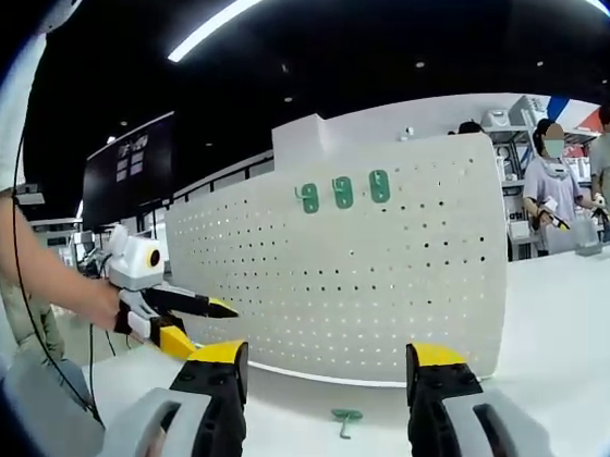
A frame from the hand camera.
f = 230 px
| depth of the pegboard at (x=341, y=285) | 12.8 inches |
| farther from camera (the point at (x=145, y=167) vs the point at (x=363, y=381)) | the point at (x=145, y=167) |
| which nearer the point at (x=502, y=264) or the point at (x=278, y=353) | the point at (x=502, y=264) |
| sensor-to-point at (x=291, y=99) distance | 100.8 inches |
